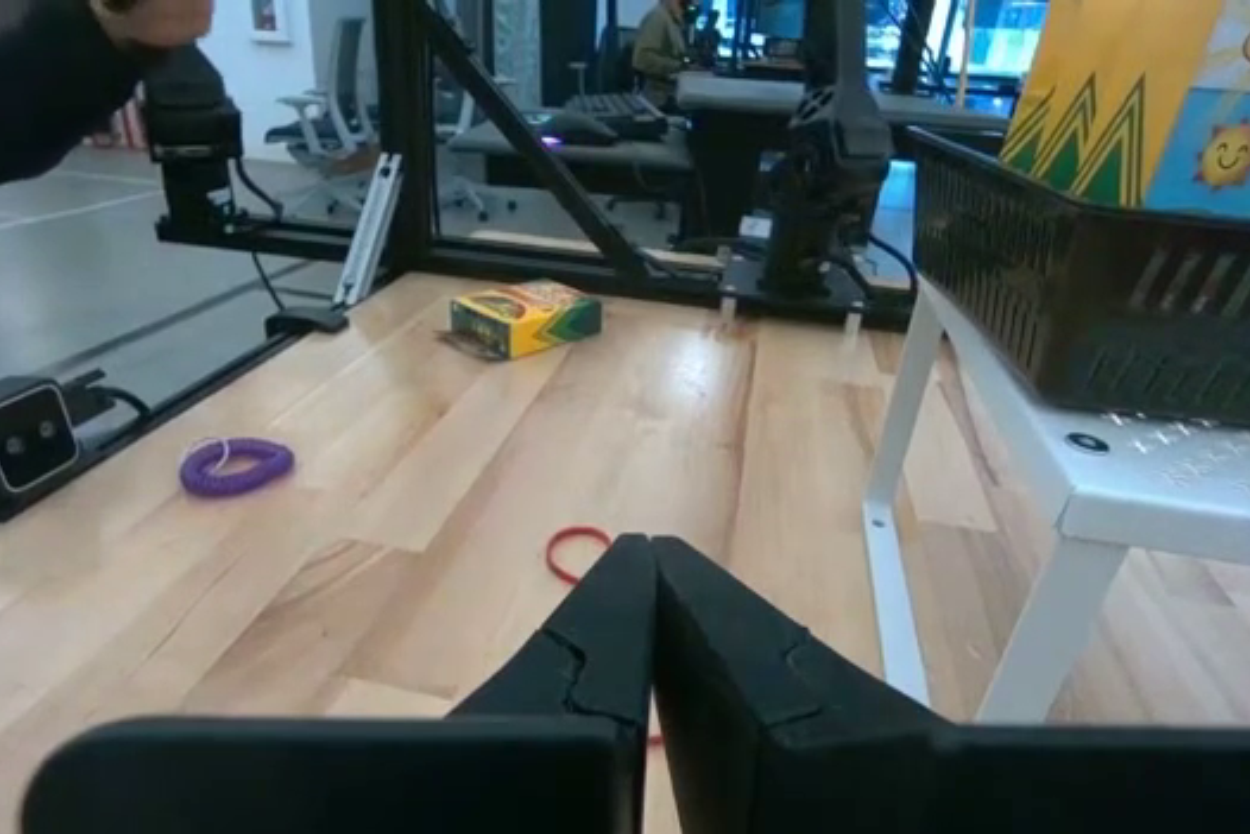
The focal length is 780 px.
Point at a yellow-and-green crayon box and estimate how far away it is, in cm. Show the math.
Position in the image: (516, 319)
Edges: (458, 335), (596, 300)
Size in the image = sqrt((596 - 458)^2 + (335 - 300)^2) = 142 px
Physical size: about 11.2 cm
Distance from the camera = focal length * physical size / size in the image = 780 * 11.2 / 142 = 61.5 cm
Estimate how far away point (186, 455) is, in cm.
42.7
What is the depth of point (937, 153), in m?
0.26
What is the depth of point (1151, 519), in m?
0.17
